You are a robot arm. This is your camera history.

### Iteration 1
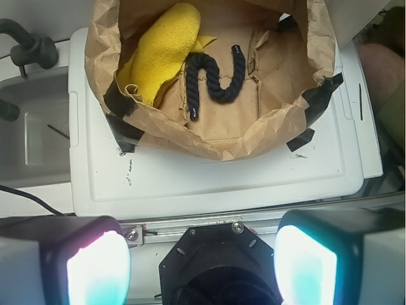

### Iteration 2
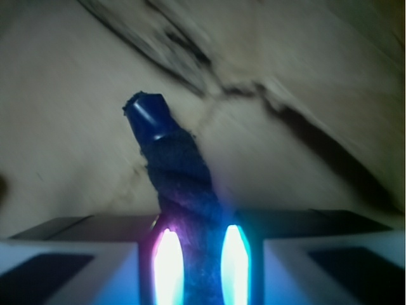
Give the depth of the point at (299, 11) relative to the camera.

7.3cm

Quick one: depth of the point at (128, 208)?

6.5cm

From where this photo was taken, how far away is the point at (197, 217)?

6.2cm

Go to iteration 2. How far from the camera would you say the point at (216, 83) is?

6.8cm

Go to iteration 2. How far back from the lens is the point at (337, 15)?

7.3cm

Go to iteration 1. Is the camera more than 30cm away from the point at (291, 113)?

no

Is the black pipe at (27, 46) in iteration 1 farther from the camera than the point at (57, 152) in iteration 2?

yes

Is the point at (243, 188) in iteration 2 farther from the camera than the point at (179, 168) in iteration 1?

no

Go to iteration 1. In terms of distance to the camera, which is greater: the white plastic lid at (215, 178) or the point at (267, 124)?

the white plastic lid at (215, 178)

